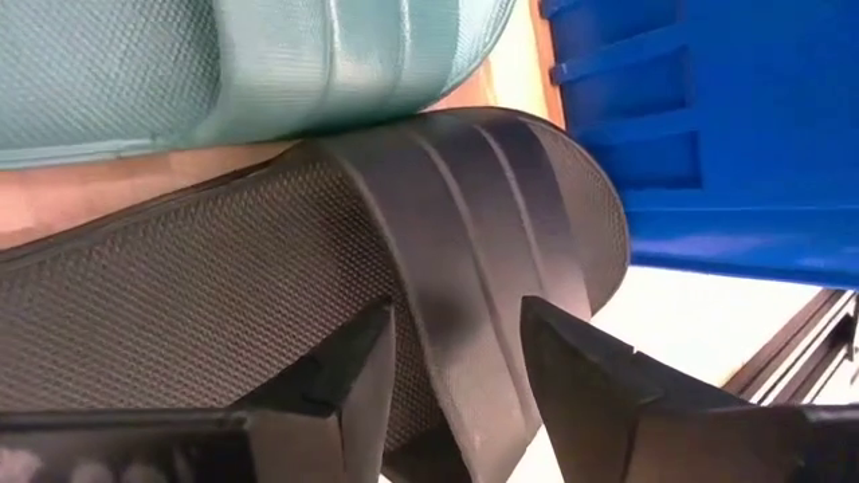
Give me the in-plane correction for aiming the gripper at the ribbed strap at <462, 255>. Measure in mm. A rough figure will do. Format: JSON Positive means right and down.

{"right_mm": -1, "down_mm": -12}

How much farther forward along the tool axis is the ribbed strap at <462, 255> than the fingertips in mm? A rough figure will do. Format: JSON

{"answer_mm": 10}

